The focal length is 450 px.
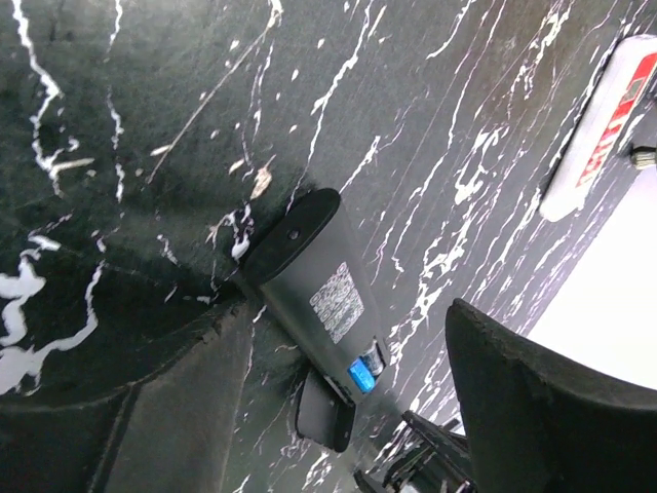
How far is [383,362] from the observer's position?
0.235 metres

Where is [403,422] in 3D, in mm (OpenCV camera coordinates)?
(74, 171, 424)

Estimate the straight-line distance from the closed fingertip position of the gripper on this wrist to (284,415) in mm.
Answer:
104

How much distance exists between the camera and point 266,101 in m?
0.113

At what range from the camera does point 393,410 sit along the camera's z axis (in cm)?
36.9

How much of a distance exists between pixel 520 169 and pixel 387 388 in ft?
0.585

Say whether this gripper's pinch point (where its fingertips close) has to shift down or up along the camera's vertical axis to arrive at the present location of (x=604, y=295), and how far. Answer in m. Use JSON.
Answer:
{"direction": "down", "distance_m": 0.061}

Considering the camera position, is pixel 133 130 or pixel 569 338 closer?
pixel 133 130

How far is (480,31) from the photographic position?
0.159m

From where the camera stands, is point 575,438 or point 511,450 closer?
point 575,438

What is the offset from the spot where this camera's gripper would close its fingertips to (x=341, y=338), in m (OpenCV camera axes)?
(-0.001, 0.018, 0.030)

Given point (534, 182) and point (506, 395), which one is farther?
point (534, 182)

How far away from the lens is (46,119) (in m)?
0.083

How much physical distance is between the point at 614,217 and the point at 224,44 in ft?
2.495

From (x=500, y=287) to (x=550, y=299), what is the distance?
0.330 m

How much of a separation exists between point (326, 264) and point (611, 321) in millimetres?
722

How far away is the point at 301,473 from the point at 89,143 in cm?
26.7

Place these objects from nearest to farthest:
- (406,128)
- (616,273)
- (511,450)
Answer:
(511,450) → (406,128) → (616,273)

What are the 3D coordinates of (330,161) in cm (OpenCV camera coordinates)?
(0.1, -2.7, 14.2)

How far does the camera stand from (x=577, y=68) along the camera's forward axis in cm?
24.0

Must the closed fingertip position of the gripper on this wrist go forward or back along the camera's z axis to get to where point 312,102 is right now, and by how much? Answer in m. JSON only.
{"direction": "back", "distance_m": 0.026}

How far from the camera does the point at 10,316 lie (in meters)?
0.099

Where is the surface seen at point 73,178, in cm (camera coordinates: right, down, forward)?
(-5.1, -1.4, 9.2)

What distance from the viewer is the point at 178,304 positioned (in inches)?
5.16

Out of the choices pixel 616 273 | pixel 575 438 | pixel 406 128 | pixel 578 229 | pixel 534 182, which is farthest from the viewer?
pixel 616 273

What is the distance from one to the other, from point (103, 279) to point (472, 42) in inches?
5.64

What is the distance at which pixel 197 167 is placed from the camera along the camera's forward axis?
0.110 meters
